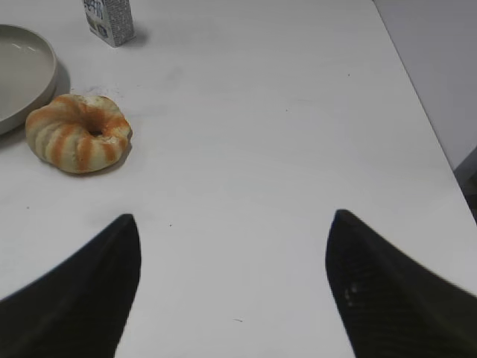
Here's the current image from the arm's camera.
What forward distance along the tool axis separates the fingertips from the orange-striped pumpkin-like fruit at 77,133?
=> around 283 millimetres
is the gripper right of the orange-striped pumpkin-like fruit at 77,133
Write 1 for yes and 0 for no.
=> 1
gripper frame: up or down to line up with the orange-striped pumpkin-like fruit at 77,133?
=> down
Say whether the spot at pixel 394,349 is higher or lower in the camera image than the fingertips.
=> lower
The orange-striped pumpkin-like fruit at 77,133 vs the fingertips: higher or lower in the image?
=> higher
